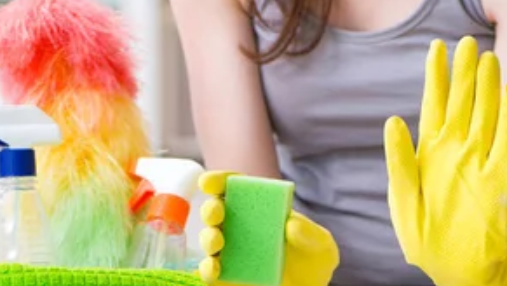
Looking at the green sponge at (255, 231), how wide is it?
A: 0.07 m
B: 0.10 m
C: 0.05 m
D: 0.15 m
C
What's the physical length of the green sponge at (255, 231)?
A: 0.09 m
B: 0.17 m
A
